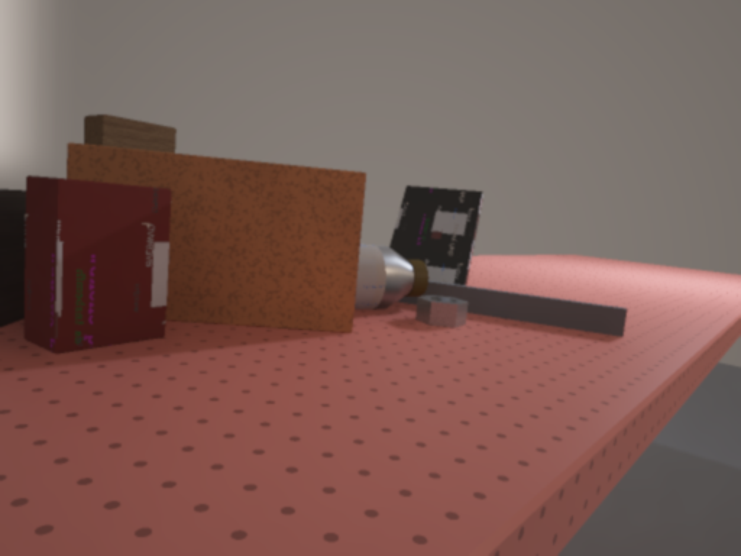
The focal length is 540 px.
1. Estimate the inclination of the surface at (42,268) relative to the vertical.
0 deg
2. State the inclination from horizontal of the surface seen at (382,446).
0 deg
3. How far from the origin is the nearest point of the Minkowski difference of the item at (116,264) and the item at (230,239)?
1.9cm
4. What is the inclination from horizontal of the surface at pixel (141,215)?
90 deg
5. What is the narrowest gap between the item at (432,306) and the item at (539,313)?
4.0cm
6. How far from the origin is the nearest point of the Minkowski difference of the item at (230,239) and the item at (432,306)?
5.5cm
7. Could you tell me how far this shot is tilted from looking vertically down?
83 deg
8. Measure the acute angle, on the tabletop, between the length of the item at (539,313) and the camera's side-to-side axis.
22 deg
